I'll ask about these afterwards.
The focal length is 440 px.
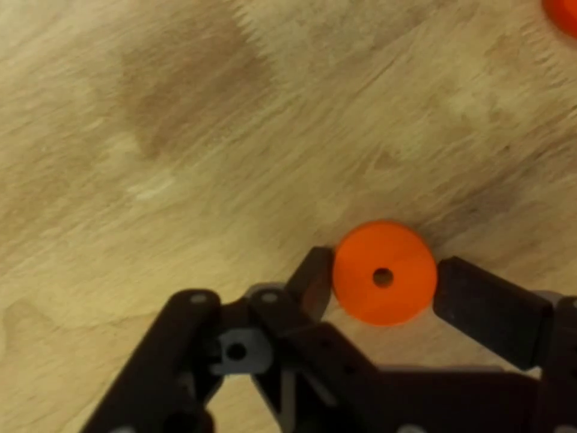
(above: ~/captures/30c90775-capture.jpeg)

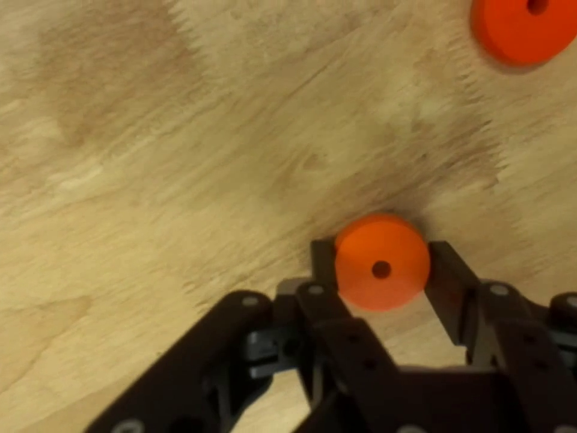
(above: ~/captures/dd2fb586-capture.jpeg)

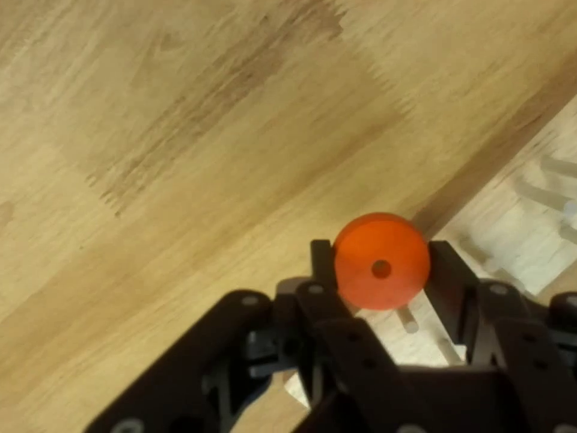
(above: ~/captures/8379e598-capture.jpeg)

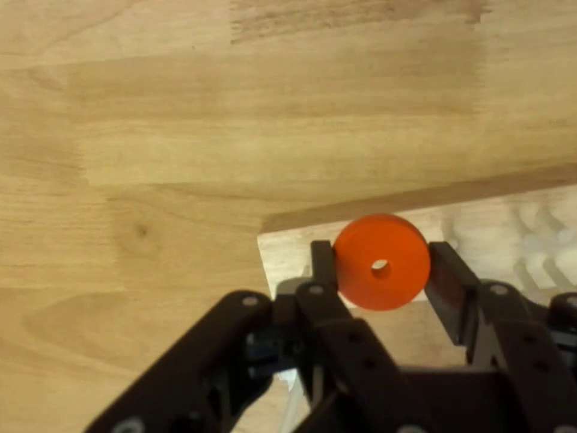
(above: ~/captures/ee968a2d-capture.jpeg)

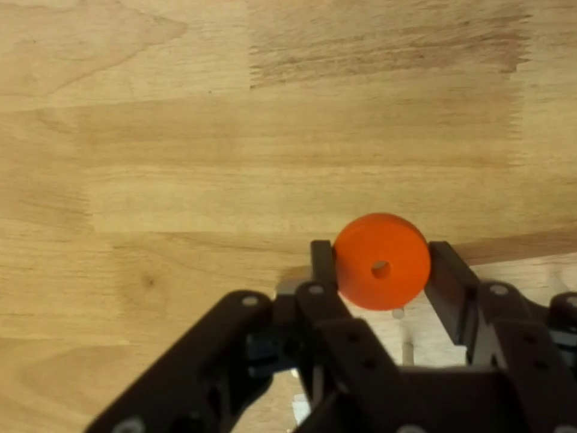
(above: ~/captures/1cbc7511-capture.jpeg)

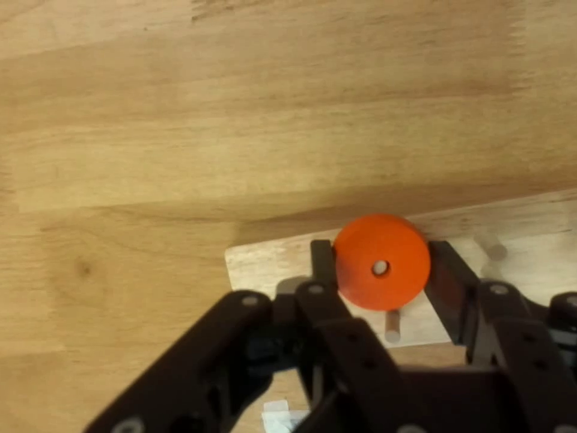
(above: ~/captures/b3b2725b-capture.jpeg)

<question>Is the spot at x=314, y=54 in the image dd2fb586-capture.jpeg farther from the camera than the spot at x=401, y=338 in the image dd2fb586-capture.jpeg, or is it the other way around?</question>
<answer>the spot at x=401, y=338 in the image dd2fb586-capture.jpeg</answer>
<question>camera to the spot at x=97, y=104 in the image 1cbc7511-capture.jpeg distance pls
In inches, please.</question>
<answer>around 10.4in</answer>
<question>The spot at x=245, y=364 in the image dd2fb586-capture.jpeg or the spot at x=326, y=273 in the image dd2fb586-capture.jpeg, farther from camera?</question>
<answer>the spot at x=326, y=273 in the image dd2fb586-capture.jpeg</answer>
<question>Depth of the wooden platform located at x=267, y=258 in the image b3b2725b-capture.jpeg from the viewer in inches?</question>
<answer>around 7.7in</answer>
